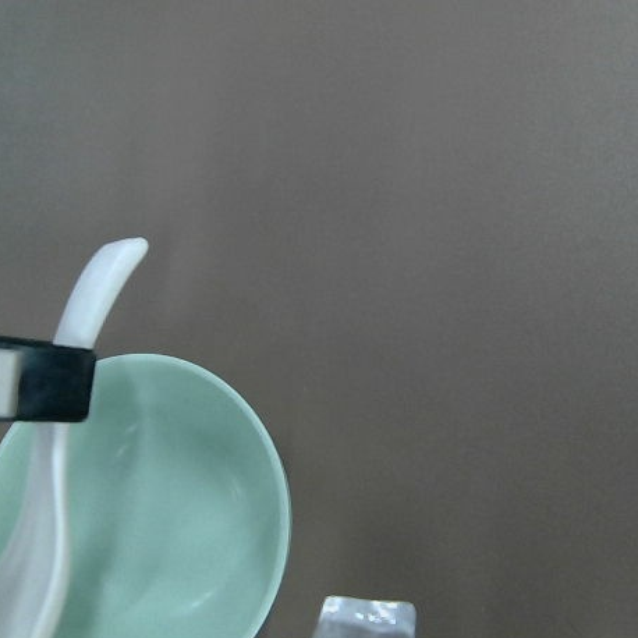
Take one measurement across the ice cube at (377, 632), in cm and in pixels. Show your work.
Actual span ≈ 2.1 cm
Endpoints: (314, 632), (414, 632)
Span in the image = 414 − 314 = 100 px
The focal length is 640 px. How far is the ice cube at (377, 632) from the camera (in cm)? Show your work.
Distance from the camera = focal length × actual span ÷ span in the image = 640 × 2.1 ÷ 100 = 13.4 cm
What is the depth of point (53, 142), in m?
0.380
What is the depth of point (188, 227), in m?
0.343
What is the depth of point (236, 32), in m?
0.368
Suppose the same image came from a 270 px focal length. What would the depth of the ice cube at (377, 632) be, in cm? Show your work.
Distance from the camera = focal length × actual span ÷ span in the image = 270 × 2.1 ÷ 100 = 5.7 cm
